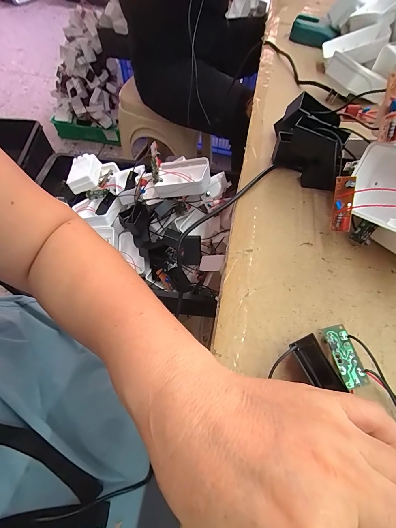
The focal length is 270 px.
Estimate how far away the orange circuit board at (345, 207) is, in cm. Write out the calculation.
Edges: (346, 176), (339, 231)
True size ≈ 4.8 cm
Size in the image = sqrt((346 - 339)^2 + (231 - 176)^2) = 55 px
Distance from the camera = focal length * true size / size in the image = 270 * 4.8 / 55 = 23.6 cm
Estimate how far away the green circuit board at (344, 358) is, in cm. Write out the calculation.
Edges: (330, 326), (359, 388)
True size ≈ 4.8 cm
Size in the image = sqrt((359 - 330)^2 + (388 - 326)^2) = 68 px
Distance from the camera = focal length * true size / size in the image = 270 * 4.8 / 68 = 19.1 cm
